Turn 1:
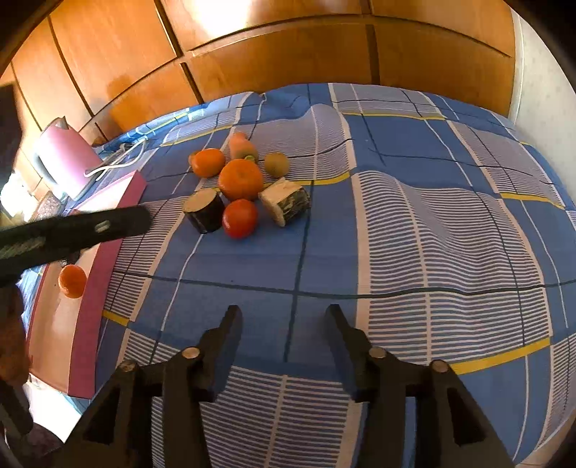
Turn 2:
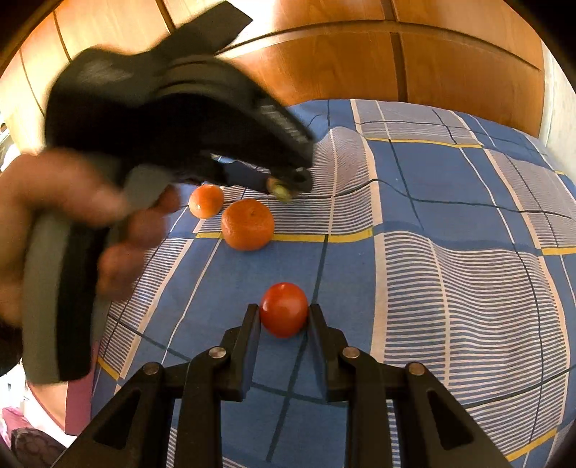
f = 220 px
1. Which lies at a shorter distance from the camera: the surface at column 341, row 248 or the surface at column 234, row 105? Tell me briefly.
the surface at column 234, row 105
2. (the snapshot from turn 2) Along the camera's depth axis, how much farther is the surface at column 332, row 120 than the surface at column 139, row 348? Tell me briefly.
by 0.104 m
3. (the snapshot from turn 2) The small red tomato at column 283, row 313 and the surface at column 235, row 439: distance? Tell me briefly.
roughly 0.079 m
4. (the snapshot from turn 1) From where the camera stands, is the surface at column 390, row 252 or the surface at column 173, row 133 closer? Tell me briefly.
Going with the surface at column 390, row 252.
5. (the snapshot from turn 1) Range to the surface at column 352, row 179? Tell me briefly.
Somewhere near 0.172 m.
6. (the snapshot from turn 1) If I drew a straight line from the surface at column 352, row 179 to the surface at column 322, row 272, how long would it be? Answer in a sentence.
They're about 0.087 m apart.
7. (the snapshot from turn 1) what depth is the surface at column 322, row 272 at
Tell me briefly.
0.139 m or so.
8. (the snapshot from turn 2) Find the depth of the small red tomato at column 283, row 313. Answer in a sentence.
I'd say 0.112 m.
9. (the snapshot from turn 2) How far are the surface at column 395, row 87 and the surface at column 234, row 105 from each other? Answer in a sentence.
I get 0.387 m.
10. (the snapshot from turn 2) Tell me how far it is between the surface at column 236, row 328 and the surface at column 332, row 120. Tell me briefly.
~0.262 m
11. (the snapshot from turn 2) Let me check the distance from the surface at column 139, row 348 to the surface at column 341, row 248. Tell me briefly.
0.175 m or so.
